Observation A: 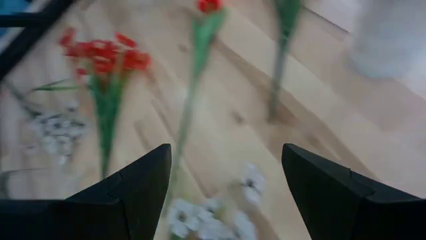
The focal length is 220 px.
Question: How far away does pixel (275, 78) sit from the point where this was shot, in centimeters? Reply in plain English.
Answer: The camera is 24.9cm from pixel (275, 78).

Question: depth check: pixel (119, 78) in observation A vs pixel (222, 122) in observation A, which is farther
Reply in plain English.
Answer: pixel (119, 78) in observation A

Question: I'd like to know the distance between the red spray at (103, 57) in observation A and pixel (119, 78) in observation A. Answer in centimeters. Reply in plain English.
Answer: It's about 4.5cm.

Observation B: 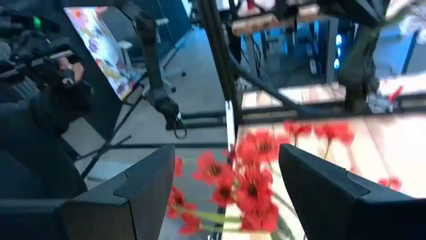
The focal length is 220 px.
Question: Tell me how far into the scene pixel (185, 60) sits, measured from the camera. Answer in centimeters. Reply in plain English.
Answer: I'd say 329.6cm.

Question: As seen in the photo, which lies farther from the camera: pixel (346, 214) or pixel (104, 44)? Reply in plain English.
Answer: Pixel (104, 44) is further away.

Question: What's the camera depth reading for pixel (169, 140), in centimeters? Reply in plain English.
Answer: About 204.5cm from the camera.

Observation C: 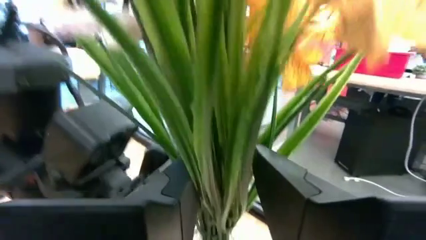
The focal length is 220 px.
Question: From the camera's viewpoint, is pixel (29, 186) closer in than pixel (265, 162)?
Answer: no

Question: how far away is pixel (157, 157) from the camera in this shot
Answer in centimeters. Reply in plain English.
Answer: Its depth is about 20.7cm.

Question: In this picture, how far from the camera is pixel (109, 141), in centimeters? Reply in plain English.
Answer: Close to 14.4cm.

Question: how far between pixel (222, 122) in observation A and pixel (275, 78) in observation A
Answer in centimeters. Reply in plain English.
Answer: 8.1cm

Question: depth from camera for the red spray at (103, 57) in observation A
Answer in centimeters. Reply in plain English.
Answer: The depth is 34.4cm.

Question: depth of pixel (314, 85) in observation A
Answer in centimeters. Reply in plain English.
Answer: The depth is 23.0cm.

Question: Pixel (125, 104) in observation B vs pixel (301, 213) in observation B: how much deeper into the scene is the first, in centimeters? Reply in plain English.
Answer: by 265.6cm

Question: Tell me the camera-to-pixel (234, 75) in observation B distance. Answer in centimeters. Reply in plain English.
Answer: Looks like 62.2cm.

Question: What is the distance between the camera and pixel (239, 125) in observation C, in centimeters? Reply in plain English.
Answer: 8.0cm, roughly.

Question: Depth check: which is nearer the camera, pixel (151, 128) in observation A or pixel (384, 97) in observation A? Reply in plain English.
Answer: Pixel (384, 97) in observation A is closer.

